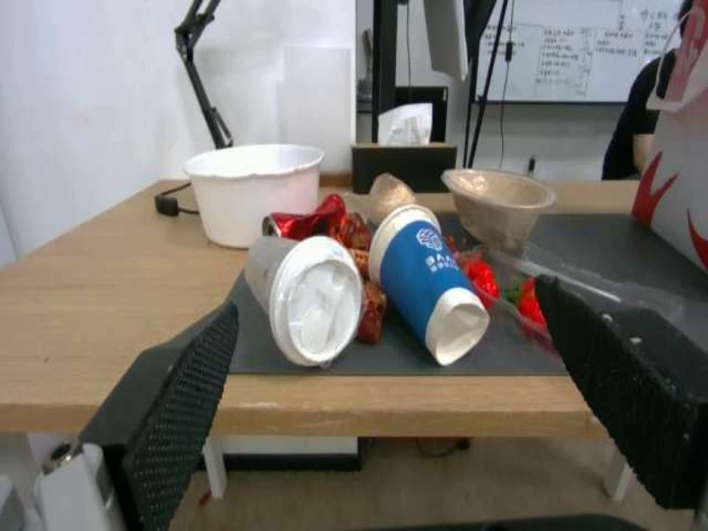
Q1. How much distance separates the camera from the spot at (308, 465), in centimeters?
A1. 114 centimeters

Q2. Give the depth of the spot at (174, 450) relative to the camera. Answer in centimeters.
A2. 8 centimeters

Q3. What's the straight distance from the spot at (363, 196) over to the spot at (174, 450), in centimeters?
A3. 70 centimeters

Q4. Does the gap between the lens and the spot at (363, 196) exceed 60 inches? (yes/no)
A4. no

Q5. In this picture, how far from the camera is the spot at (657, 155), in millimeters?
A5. 565 millimeters

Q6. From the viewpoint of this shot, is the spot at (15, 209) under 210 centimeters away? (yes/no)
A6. yes

